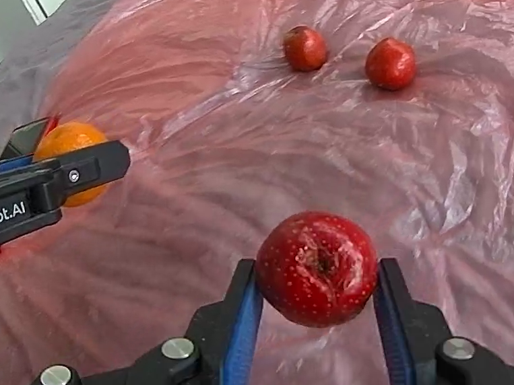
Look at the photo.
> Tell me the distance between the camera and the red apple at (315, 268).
100 mm
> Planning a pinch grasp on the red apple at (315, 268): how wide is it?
31 mm
